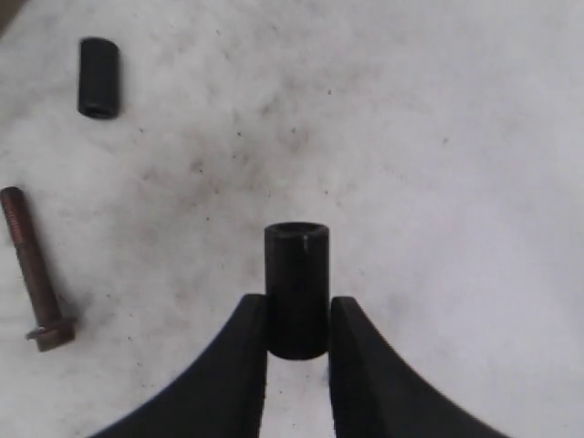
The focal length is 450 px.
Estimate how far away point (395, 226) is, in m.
0.236
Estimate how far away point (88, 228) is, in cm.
21.2
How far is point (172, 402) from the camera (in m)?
0.069
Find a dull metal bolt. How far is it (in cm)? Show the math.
Position in the image: (53, 332)
Endpoints: (23, 192), (53, 347)
Size in pixels = sqrt((53 - 23)^2 + (347 - 192)^2) = 158 px
Actual size: about 7.2 cm
Depth = focal length * actual size / size in pixels = 450 * 7.2 / 158 = 20.5 cm
